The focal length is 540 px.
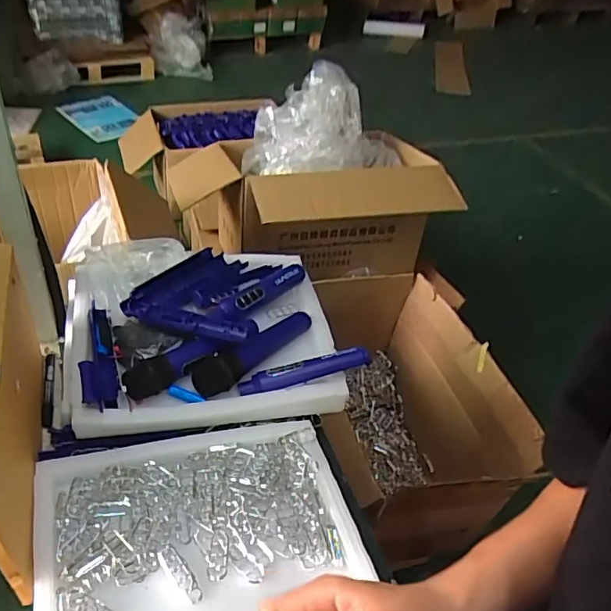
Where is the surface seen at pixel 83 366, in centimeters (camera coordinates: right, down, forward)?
(-29.0, 8.1, 65.5)

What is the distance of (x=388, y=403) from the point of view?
4.471 feet

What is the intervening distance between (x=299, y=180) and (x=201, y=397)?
0.93 m

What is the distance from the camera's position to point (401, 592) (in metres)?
0.33

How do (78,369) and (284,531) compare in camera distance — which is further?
(78,369)

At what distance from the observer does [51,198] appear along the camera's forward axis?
1290 mm

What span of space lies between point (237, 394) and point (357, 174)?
981mm

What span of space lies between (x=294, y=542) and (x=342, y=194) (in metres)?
1.03

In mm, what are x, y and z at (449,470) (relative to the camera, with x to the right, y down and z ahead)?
(312, 384, 1245)

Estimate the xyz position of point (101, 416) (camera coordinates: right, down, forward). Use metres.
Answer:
(-0.251, 0.136, 0.612)

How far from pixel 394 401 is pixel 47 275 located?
35.15 inches

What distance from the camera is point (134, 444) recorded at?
2.091ft

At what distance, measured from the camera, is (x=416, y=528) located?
99.8 centimetres

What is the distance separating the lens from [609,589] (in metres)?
0.30

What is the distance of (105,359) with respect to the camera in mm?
679

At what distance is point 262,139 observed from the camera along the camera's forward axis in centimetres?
171.2

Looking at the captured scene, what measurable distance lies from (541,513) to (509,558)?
0.05 metres

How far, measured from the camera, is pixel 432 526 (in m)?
1.01

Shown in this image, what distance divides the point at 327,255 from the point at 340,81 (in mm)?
472
